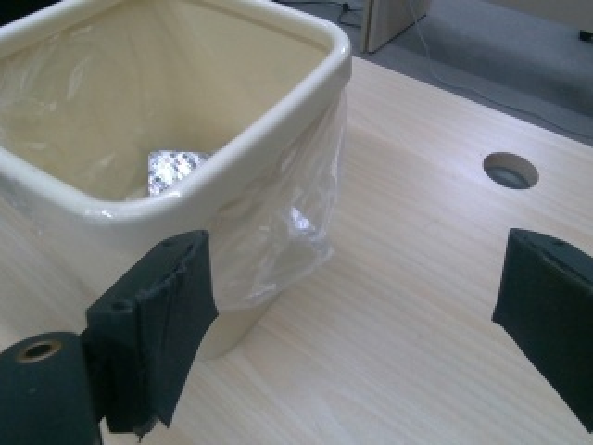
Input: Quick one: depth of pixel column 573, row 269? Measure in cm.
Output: approximately 7.2 cm
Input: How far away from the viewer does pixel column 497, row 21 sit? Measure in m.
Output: approximately 1.908 m
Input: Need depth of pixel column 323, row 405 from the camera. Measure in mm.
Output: approximately 232 mm
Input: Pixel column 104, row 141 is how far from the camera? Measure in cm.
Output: approximately 27.5 cm
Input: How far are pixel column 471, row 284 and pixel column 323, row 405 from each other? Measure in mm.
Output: approximately 135 mm
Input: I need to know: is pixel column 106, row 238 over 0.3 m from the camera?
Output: no
